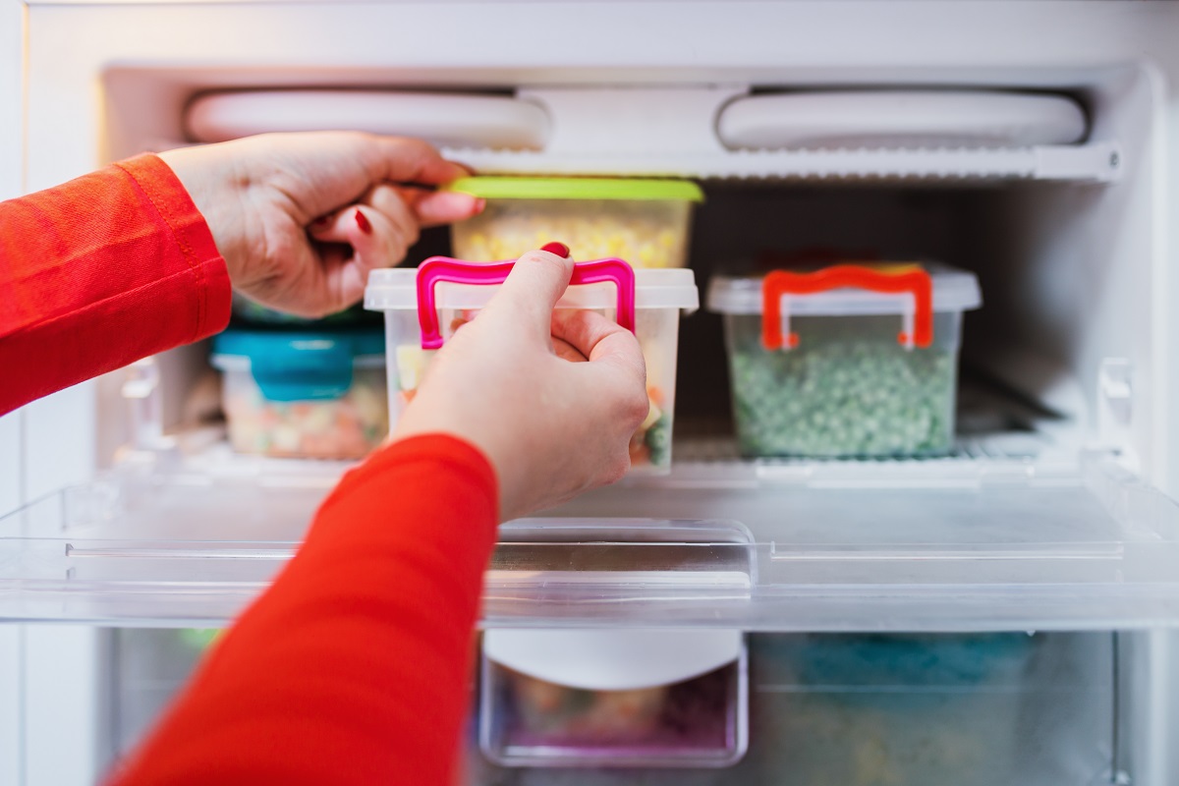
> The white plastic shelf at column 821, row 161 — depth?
0.673 meters
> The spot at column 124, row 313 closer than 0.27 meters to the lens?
no
